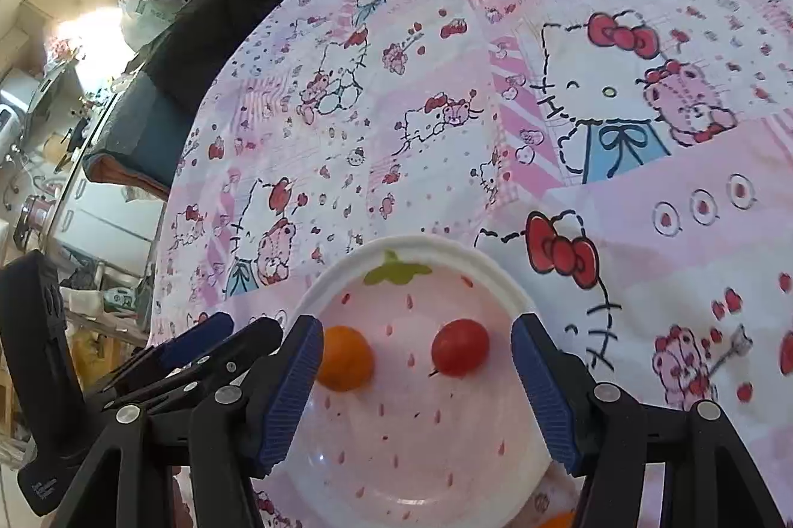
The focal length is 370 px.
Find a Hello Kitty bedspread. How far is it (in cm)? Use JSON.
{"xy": [630, 76], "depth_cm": 18.4}
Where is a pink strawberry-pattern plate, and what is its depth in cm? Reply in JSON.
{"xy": [417, 462], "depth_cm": 19.1}
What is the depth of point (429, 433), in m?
0.196
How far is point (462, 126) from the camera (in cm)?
25.3
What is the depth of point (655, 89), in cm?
17.1
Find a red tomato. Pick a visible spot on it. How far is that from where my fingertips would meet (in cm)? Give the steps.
Where the fingertips would meet: at (420, 329), depth ≈ 12.9 cm
Red tomato: at (460, 346), depth ≈ 18.5 cm
Forward = object depth − fingertip depth = 18.5 − 12.9 = 5.6 cm
Right of the fingertips ≈ 2.1 cm
Down from the fingertips ≈ 2.6 cm
Straight-line distance = √(forward² + right² + down²) = √(5.6² + 2.1² + 2.6²) = 6.5 cm
